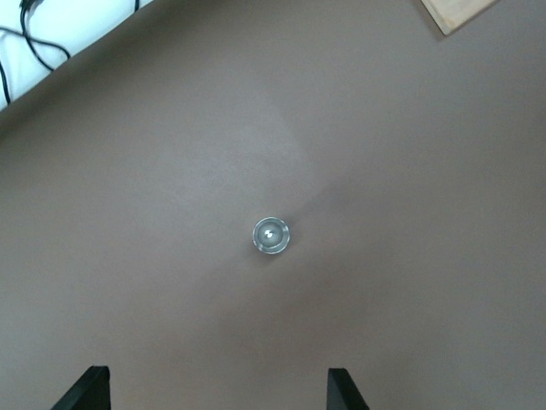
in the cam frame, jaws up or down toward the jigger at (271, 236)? up
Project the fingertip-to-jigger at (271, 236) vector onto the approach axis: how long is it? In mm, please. around 434 millimetres
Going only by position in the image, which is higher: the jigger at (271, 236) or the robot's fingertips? the jigger at (271, 236)
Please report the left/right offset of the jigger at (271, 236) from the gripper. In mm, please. right: 54 millimetres
